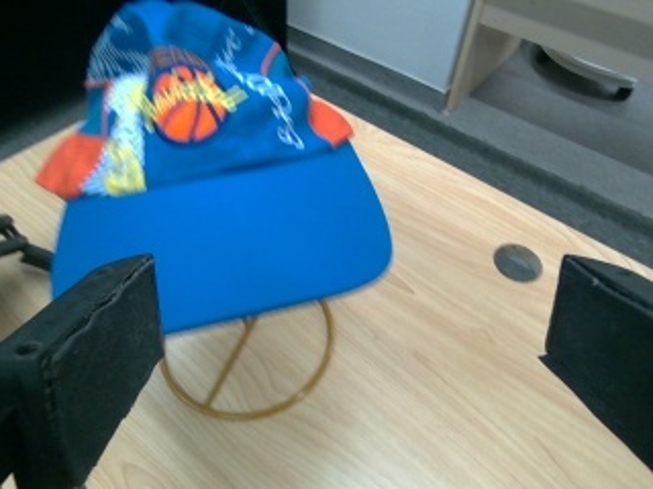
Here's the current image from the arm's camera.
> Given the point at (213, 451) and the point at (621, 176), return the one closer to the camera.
point at (213, 451)
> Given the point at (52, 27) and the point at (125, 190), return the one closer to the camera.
point at (125, 190)
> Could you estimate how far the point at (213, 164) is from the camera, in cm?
18.3
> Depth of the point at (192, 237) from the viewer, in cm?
17.5
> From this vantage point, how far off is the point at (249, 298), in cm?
16.5
